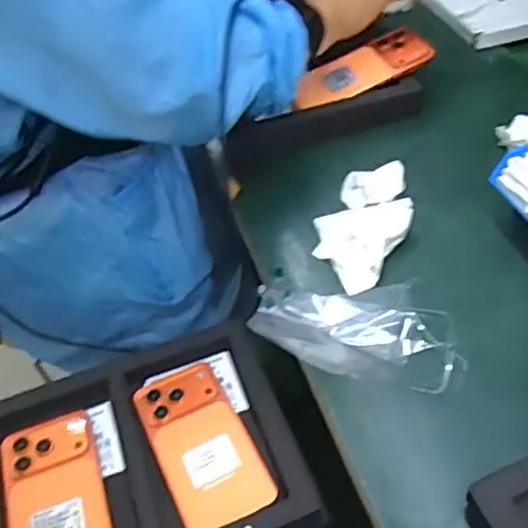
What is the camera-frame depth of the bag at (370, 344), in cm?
50.5
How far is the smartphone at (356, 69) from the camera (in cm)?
69.0
